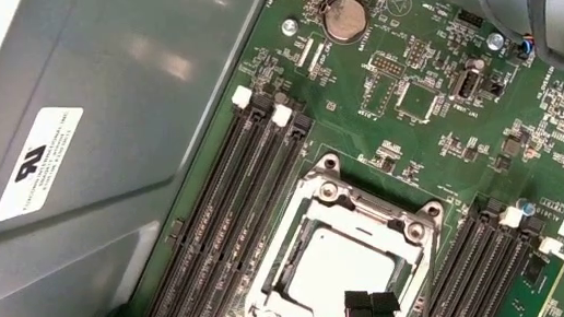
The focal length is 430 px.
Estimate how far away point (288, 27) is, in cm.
21.2
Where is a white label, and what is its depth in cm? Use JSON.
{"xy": [25, 194], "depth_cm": 10.7}
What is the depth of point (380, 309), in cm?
13.4
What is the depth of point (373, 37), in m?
0.212
